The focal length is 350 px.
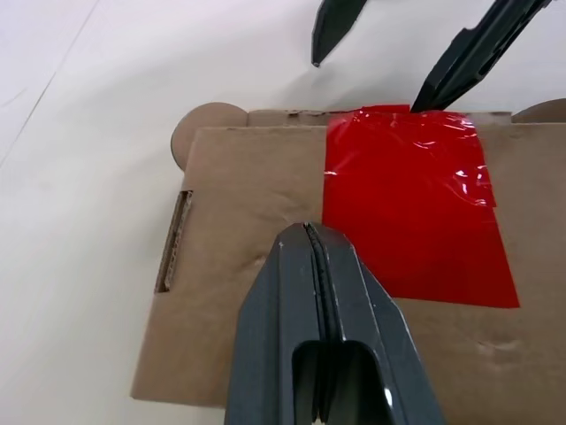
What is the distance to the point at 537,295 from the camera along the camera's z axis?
8.9 centimetres

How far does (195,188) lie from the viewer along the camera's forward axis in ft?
0.38

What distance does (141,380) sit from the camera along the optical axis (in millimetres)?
88

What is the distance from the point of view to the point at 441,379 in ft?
0.27

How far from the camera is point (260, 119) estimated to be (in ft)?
0.45

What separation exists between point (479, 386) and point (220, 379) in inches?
2.43

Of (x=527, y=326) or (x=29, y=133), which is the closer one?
(x=527, y=326)

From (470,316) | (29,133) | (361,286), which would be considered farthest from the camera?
(29,133)

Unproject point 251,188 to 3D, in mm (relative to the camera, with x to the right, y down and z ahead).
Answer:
(-10, -8, 114)

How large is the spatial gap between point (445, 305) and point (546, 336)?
0.02 m

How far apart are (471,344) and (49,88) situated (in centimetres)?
31.8

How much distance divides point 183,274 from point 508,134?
112 millimetres

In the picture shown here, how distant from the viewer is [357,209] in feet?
0.35

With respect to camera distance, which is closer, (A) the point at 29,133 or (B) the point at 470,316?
(B) the point at 470,316

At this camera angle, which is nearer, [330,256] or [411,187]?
[330,256]

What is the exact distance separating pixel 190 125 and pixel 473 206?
10.9cm

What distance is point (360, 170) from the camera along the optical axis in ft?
0.36

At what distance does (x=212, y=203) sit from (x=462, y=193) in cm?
7.8

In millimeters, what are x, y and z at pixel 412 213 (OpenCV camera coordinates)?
(39, 0, 105)

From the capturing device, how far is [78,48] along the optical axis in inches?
11.39

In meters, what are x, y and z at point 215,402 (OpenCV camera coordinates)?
(-0.016, 0.044, 0.081)

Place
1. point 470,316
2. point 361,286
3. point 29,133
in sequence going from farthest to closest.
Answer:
point 29,133 > point 470,316 > point 361,286

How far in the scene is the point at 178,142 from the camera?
0.466 feet
